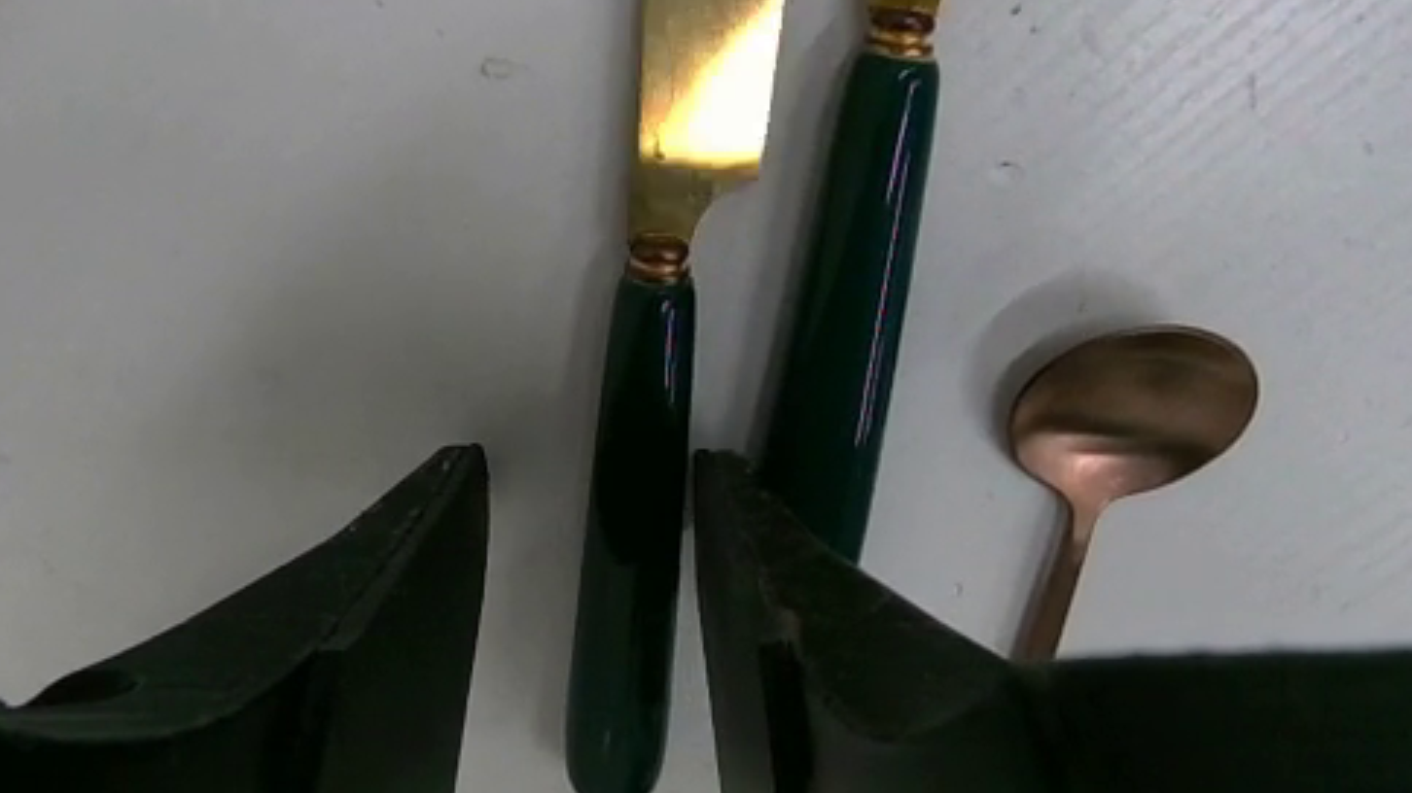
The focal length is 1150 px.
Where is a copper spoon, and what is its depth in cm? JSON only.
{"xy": [1127, 412], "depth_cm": 14.2}
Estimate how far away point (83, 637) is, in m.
0.163
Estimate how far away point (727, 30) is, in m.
0.127
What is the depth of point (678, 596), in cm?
16.0
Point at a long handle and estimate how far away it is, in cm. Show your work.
Pixel: (640, 456)
Endpoints: (586, 532), (679, 541)
Size in the image = sqrt((679 - 586)**2 + (541 - 532)**2) = 93 px
Physical size ~ 1.2 cm
Distance = focal length * physical size / size in the image = 1150 * 1.2 / 93 = 14.8 cm
